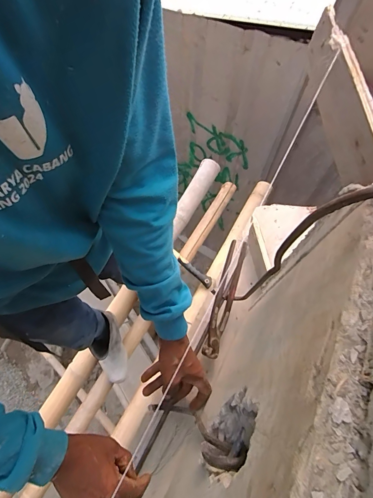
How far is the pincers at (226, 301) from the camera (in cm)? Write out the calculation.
Edges: (242, 240), (208, 357)
Physical span ~ 22.5 cm
Span in the image = sqrt((242 - 208)**2 + (357 - 240)**2) = 122 px
Focal length ~ 310 px
Distance from the camera = focal length * physical span / span in the image = 310 * 22.5 / 122 = 57.2 cm
